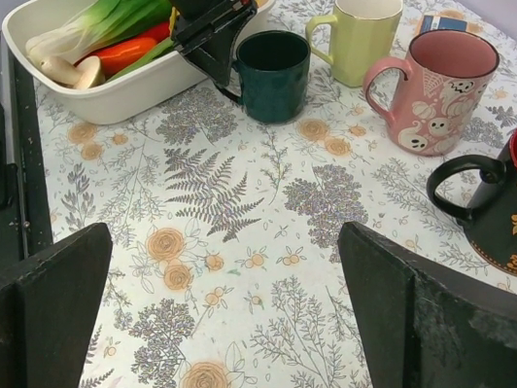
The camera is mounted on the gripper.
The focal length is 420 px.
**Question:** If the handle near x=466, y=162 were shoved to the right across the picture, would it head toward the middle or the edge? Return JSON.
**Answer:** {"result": "the edge"}

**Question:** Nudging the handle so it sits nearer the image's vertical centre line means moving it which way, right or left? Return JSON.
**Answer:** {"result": "left"}

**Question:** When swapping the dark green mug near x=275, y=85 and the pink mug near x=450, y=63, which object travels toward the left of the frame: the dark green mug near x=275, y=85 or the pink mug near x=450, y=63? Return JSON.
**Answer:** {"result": "the pink mug"}

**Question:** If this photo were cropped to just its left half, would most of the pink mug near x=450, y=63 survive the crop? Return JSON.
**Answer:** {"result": "no"}

